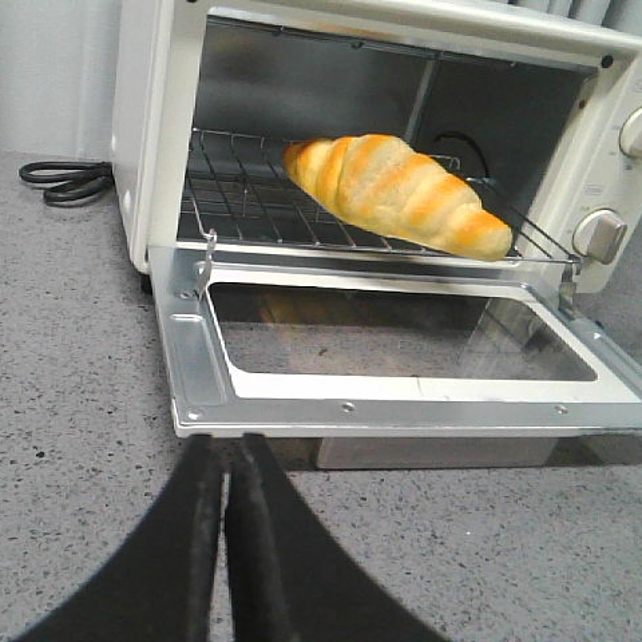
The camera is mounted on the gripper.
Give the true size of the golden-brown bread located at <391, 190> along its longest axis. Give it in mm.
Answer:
153
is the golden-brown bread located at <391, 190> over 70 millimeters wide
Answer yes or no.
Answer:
No
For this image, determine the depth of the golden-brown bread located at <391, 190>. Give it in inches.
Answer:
15.2
